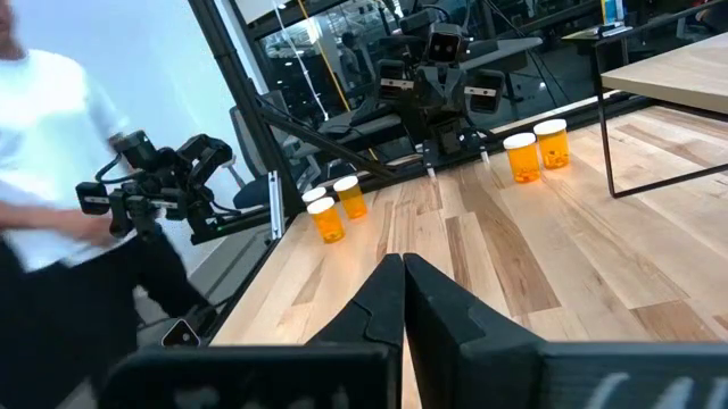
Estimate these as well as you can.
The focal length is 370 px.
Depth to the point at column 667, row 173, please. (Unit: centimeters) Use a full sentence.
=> The point at column 667, row 173 sits 44.6cm from the camera.
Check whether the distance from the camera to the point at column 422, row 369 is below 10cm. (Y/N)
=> Y
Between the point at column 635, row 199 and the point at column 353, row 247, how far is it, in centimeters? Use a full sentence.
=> Taking depth into account, the point at column 353, row 247 and the point at column 635, row 199 are 36.9cm apart.
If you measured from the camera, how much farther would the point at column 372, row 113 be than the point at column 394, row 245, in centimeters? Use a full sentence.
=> The point at column 372, row 113 is farther from the camera than the point at column 394, row 245 by 66.5cm.
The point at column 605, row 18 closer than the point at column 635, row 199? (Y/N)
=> N
